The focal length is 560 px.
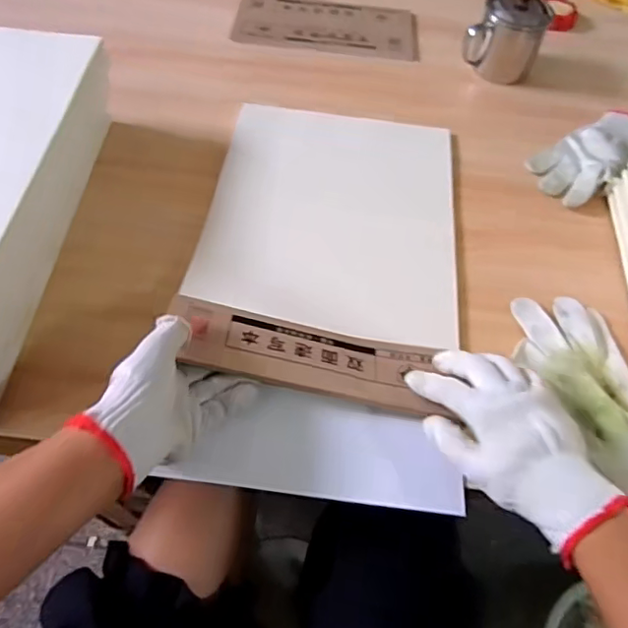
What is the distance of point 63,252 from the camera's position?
1.870 ft

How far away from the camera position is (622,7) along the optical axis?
2.751ft

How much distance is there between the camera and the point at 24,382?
501mm

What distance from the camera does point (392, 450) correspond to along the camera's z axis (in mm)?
475

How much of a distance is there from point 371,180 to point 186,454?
1.182 ft

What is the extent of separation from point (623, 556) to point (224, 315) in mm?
335

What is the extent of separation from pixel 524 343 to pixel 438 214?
0.17 meters

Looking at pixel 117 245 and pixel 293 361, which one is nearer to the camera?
pixel 293 361

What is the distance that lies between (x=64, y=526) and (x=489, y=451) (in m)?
0.29

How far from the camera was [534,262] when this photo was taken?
2.068 feet

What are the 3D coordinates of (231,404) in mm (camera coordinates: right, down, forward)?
(-67, 69, 470)

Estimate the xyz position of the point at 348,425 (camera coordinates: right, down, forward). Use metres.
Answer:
(0.029, 0.089, 0.482)

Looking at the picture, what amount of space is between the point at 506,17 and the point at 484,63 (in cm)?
6.4

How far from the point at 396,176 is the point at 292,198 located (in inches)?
5.06

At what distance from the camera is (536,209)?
2.102ft

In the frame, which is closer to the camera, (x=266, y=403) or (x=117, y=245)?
(x=266, y=403)

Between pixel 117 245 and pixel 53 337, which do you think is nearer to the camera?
pixel 53 337

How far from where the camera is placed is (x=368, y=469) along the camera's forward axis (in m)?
0.48

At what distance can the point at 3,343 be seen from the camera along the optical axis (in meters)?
0.47

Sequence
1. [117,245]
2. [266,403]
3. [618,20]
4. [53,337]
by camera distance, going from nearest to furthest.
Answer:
[266,403] → [53,337] → [117,245] → [618,20]

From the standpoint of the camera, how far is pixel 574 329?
1.744ft

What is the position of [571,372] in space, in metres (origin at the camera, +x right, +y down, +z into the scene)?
(0.230, 0.049, 0.502)

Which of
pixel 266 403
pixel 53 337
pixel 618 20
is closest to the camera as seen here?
pixel 266 403
